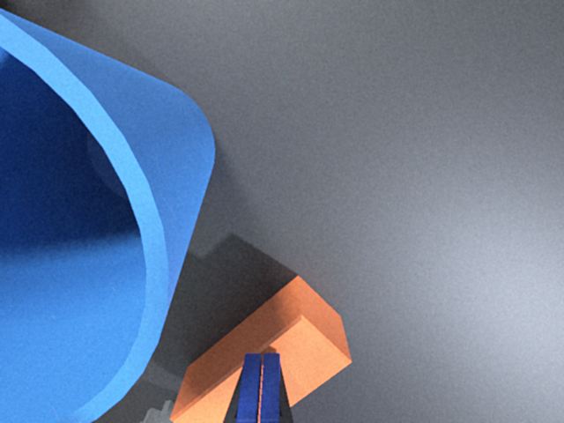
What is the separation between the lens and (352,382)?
175 millimetres

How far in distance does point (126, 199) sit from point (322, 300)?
3.46 inches

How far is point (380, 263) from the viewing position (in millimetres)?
156

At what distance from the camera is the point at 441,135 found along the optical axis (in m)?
0.139

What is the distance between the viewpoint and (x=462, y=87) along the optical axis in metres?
0.134

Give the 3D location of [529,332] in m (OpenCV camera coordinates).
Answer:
(0.109, 0.053, 0.166)

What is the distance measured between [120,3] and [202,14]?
0.090 feet

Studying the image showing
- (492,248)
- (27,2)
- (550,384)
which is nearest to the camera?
(27,2)

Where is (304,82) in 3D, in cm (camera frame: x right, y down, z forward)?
(0.8, -4.6, 13.4)

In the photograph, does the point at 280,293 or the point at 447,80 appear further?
the point at 280,293

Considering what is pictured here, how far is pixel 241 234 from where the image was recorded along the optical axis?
152 mm

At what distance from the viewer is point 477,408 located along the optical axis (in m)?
0.179

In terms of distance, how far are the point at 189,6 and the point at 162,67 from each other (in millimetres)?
22

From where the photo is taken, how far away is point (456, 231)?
5.94 inches

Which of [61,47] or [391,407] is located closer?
[61,47]

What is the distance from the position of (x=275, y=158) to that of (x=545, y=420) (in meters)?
0.181

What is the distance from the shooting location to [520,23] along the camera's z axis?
0.127 metres
